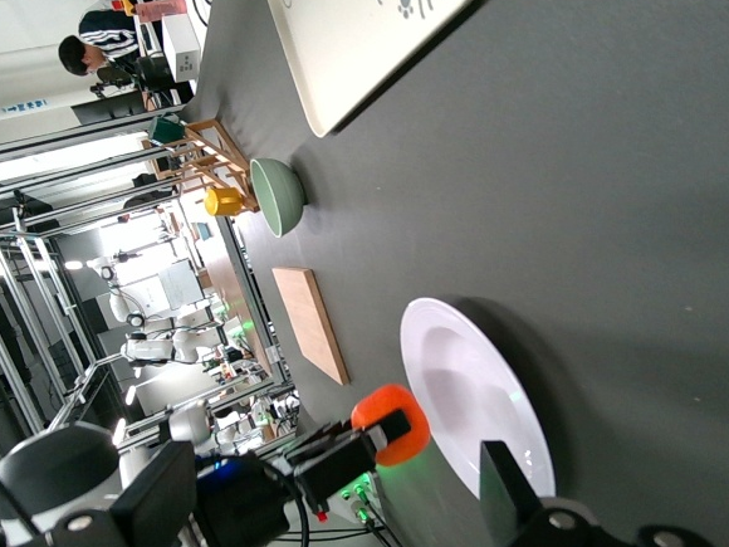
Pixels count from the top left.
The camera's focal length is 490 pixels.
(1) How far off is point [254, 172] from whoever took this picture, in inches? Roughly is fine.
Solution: 32 inches
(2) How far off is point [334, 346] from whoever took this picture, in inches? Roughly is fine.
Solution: 37 inches
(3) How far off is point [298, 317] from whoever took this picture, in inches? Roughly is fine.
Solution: 44 inches
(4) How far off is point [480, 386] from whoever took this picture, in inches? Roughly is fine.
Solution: 18 inches
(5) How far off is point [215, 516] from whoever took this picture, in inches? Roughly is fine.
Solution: 13 inches
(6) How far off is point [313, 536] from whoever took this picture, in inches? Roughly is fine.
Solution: 42 inches
